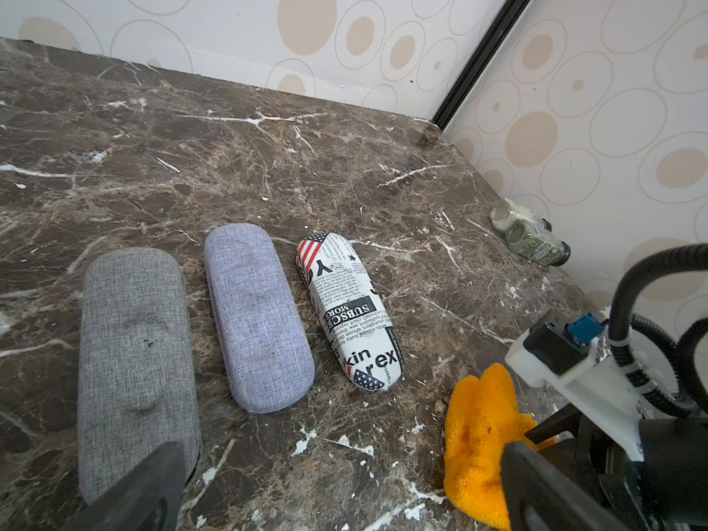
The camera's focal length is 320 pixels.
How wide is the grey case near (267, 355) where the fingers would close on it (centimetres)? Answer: Maybe 6.0cm.
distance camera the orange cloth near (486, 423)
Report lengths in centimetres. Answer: Its depth is about 26.1cm.
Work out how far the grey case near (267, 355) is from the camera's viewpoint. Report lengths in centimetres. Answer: Roughly 22.7cm from the viewpoint.
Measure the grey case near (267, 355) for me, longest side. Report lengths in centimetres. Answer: My estimate is 15.5cm.
